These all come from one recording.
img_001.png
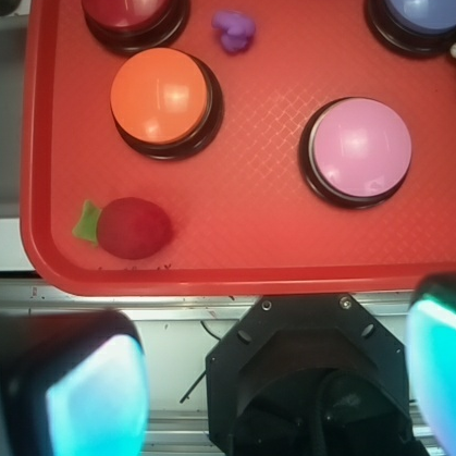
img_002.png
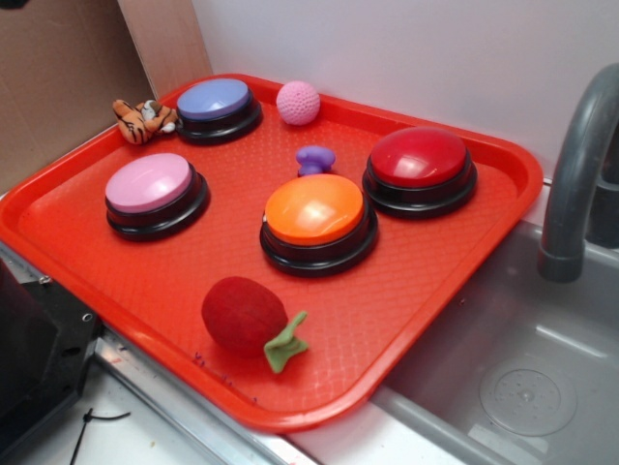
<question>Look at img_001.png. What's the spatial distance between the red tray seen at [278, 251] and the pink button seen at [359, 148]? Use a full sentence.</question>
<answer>The pink button seen at [359, 148] lies at a distance from the red tray seen at [278, 251] of about 10 cm.</answer>
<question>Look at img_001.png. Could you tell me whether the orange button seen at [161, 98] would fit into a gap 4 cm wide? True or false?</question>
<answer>False.</answer>
